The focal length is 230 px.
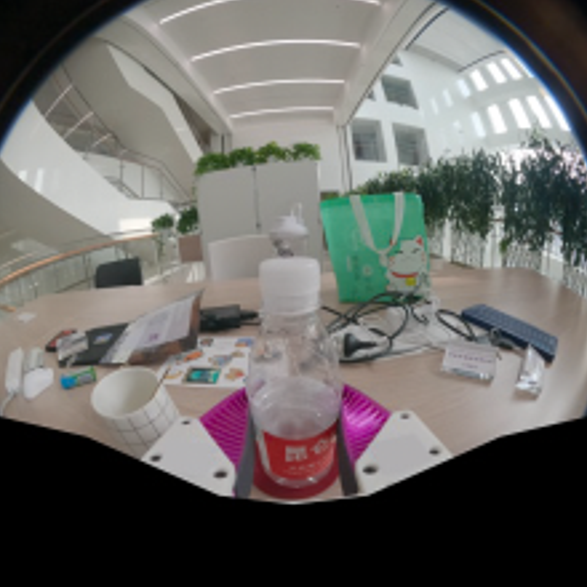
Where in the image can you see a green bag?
(382, 236)

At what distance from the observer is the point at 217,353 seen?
359 millimetres

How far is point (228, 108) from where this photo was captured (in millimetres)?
5183

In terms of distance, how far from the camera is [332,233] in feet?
1.717

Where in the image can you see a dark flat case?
(508,332)

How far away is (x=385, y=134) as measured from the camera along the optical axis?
17.652 ft

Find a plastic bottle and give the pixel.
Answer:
(294, 401)

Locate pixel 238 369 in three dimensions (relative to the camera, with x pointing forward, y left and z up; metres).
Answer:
(0.314, 0.078, -0.108)

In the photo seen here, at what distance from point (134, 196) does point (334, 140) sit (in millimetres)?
5980

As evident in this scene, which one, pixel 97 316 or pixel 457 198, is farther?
pixel 457 198

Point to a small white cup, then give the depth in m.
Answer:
(129, 401), 0.183 m

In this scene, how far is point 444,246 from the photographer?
293.3 centimetres

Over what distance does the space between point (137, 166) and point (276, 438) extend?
562.9 cm

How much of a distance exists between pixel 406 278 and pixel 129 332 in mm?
634

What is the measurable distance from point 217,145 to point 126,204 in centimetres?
466.1

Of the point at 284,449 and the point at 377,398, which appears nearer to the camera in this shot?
the point at 284,449

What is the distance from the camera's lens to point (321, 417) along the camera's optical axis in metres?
0.102

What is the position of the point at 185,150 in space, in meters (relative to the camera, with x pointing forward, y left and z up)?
(4.680, 2.795, 3.673)

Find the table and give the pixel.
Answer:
[214,401]

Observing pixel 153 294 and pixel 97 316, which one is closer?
pixel 97 316

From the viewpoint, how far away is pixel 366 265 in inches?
19.96

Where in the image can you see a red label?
[297,452]

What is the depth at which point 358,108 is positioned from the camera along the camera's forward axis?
4.999 meters
